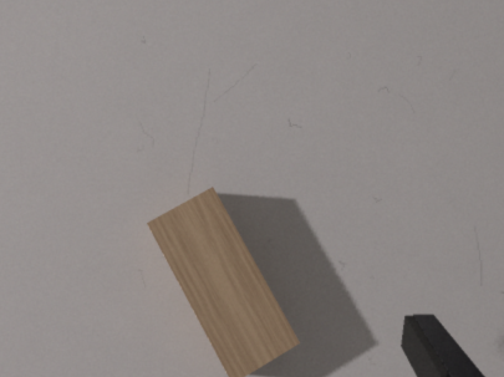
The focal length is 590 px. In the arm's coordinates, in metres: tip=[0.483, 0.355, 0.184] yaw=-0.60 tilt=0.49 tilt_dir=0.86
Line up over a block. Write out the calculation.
Block: at (223, 285)
Where the gripper would land: (178, 295)
Gap right in the picture ≈ 0.018 m
Gap up in the picture ≈ 0.005 m
Picture right, in the arm's axes = (cos(yaw), sin(yaw)) = (cos(-0.60), sin(-0.60)) = (0.825, -0.565)
Picture up, in the arm's axes = (-sin(yaw), cos(yaw)) = (0.565, 0.825)
Move = gap right × picture right + gap up × picture up = 0.018 × (0.825, -0.565) + 0.005 × (0.565, 0.825) = (0.018, -0.006) m
Goal = tip + move = (0.483, 0.355) + (0.018, -0.006) = (0.501, 0.349) m
Length of the move = √(0.018² + (-0.006)²) = 0.019 m
Lined up to begin with (within 0.02 m)? 0.019 < 0.02, so yes
